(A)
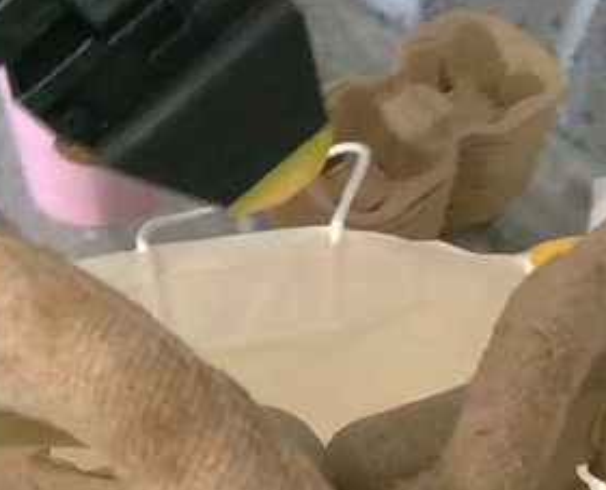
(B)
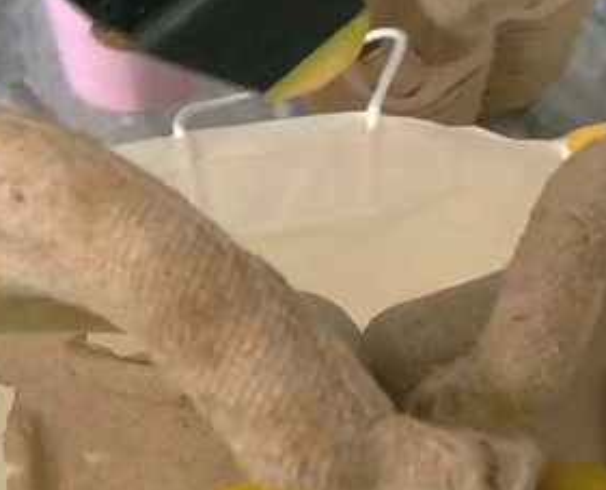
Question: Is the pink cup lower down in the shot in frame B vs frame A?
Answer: No

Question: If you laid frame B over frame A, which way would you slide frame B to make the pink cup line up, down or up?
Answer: Down

